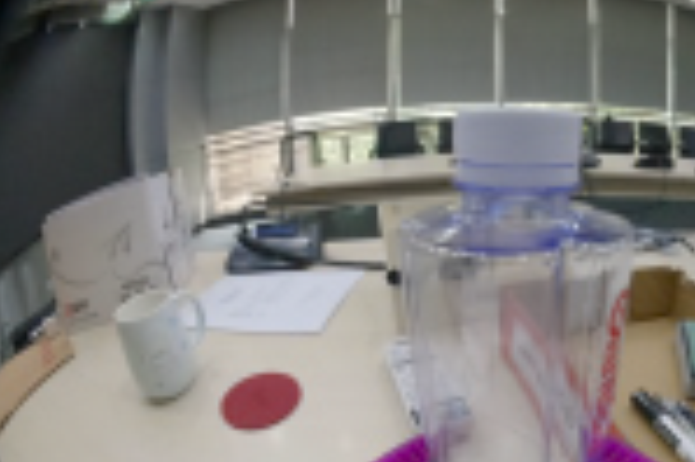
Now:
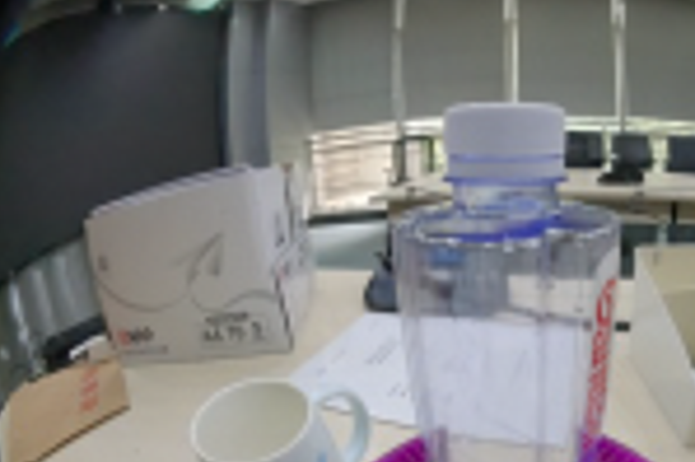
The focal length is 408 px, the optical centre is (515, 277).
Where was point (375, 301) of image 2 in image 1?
[234, 267]
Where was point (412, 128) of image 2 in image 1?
[300, 124]
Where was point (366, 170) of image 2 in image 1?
[257, 169]
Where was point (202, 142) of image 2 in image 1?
[109, 151]
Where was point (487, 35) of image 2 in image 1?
[371, 29]
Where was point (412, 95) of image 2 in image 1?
[299, 92]
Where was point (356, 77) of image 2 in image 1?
[248, 77]
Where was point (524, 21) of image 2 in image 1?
[408, 14]
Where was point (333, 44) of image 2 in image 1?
[228, 47]
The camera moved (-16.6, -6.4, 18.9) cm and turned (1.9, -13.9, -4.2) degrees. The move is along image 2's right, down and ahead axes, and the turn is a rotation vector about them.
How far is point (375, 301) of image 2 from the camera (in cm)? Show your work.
In image 1: (234, 267)
Lens distortion: too large to triangulate
Depth ≈ 55.4 cm
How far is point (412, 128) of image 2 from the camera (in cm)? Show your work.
In image 1: (300, 124)
Lens distortion: too large to triangulate
Depth ≈ 474.5 cm
